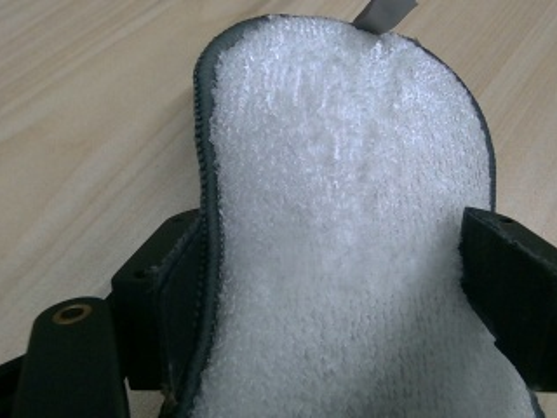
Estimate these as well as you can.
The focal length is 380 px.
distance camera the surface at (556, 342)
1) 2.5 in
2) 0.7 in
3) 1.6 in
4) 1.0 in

1)

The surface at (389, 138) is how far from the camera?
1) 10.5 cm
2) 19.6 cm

1)

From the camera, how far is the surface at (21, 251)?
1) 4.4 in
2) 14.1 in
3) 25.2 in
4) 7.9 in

1)

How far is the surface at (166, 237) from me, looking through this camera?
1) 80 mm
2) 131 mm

1)

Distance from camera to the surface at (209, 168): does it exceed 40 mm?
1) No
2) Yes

2)

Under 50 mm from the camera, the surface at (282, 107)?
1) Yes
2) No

2)

